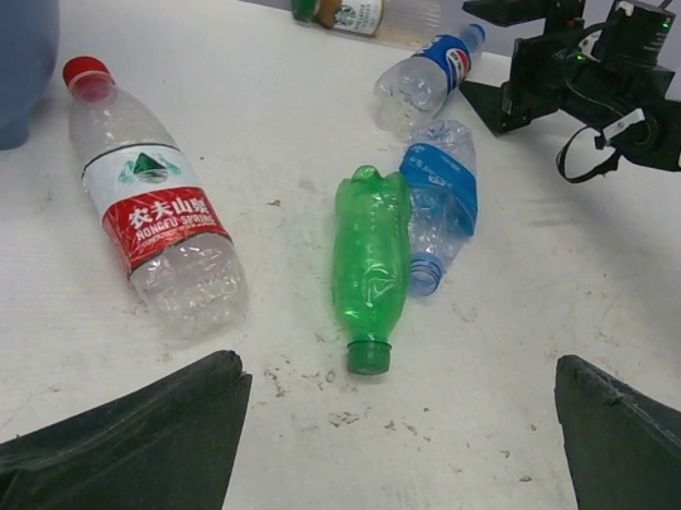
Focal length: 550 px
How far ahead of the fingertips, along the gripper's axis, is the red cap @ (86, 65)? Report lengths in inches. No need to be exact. Roughly 12 in.
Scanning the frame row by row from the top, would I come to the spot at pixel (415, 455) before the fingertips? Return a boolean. False.
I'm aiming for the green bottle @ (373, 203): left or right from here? Left, I think.
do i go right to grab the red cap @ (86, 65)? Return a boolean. False
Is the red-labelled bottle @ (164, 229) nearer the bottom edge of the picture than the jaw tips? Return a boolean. False.
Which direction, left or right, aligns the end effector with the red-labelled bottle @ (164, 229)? Looks like left.
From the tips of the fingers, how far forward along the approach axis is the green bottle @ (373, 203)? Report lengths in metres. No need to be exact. Roughly 0.24 m.
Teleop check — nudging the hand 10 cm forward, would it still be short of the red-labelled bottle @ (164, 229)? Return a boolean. True
